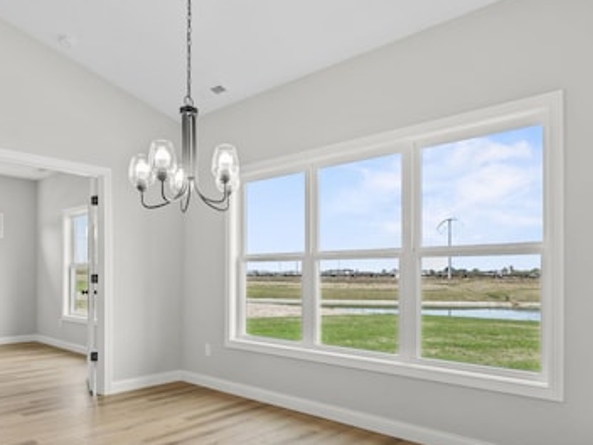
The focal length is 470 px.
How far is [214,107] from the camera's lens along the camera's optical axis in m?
4.89

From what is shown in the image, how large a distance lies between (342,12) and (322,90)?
0.72 m

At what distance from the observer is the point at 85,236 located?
7180 millimetres

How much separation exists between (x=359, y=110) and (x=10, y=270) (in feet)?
22.3

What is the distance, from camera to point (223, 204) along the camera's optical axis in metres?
4.76

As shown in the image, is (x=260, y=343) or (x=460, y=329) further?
(x=260, y=343)

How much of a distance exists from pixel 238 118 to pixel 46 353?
15.6 ft

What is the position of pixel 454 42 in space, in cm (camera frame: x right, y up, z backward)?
(105, 118, -323)

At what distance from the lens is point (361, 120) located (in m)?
3.70

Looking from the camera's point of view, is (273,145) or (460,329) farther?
(273,145)

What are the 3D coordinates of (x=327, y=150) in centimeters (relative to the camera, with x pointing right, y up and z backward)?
(26, 57, -390)

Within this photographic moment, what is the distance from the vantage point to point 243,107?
466 cm

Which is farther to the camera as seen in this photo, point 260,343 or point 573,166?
point 260,343

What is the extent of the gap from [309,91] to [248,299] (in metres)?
2.04

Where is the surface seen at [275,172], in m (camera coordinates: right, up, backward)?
(-0.19, 0.45, -4.40)

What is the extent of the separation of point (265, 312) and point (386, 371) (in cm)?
153

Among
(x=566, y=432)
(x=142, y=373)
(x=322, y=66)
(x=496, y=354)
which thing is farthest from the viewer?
(x=142, y=373)

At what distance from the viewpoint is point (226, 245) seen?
15.3ft

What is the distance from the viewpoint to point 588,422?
97.3 inches

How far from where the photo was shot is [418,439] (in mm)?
3094

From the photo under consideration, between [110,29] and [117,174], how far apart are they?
134cm

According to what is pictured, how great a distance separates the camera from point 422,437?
3080 millimetres

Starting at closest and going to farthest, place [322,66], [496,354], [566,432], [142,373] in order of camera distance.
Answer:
[566,432] < [496,354] < [322,66] < [142,373]
